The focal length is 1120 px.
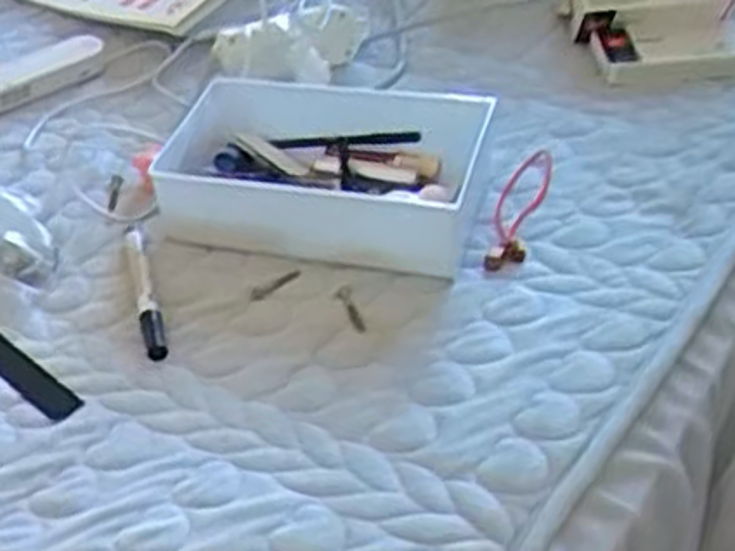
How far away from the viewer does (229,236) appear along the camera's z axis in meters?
0.793

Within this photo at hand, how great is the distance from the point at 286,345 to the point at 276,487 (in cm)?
11.9

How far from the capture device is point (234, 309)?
741 millimetres

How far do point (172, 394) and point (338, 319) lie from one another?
12.3cm

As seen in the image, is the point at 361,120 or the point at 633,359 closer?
the point at 633,359

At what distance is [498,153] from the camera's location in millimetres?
877

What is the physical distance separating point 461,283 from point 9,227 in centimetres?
32.1

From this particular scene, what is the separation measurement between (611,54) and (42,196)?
0.506 meters

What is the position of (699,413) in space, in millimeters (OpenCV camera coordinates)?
(194, 81, 701)

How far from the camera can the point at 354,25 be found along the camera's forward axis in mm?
977

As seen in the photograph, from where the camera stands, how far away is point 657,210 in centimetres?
82.3

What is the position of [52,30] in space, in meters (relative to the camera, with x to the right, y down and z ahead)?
(-0.304, -0.239, 1.055)

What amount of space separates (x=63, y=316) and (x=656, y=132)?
47.5cm

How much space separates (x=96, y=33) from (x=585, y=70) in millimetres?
441

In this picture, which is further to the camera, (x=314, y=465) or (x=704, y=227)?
(x=704, y=227)

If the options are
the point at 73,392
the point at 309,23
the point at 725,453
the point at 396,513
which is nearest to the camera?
the point at 396,513

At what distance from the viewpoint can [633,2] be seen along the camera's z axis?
99.9 centimetres

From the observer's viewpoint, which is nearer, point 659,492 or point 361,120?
point 659,492

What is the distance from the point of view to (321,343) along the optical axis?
0.719 m

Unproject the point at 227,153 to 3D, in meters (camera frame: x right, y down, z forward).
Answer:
(-0.105, -0.092, 0.837)

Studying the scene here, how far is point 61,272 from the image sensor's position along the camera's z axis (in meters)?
0.773

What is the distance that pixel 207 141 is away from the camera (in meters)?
0.857

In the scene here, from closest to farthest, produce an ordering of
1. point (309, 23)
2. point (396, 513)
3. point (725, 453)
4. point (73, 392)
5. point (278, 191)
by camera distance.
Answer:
point (396, 513) → point (73, 392) → point (278, 191) → point (725, 453) → point (309, 23)
